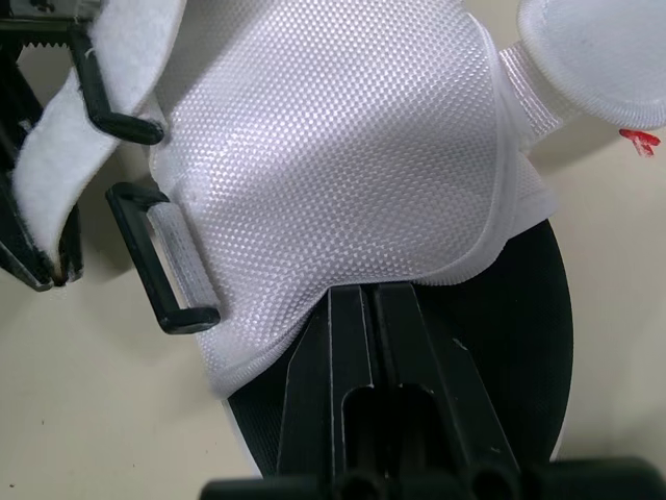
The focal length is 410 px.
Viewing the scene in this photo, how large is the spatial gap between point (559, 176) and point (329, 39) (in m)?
0.089

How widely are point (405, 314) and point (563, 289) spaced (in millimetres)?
50

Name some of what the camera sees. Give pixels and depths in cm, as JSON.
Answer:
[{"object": "sandal", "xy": [343, 136], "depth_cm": 8.9}]

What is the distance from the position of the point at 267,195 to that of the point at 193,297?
1.09 inches

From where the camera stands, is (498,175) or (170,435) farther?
(170,435)

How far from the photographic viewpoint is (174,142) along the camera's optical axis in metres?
0.097

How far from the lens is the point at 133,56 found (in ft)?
0.288

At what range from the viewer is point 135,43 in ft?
0.285

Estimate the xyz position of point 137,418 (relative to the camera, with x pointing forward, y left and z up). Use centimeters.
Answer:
(14.0, 6.9, -5.8)

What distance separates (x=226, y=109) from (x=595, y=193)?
117 millimetres

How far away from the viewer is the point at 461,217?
8.7 centimetres

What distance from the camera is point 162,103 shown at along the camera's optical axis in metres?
0.097

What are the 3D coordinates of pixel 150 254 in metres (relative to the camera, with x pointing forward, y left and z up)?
(0.085, 0.039, -0.001)

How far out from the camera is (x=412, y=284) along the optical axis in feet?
0.282

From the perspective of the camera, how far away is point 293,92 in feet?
0.302

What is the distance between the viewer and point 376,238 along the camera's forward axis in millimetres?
87

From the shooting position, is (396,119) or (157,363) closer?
(396,119)

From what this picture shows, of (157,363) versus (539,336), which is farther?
(157,363)
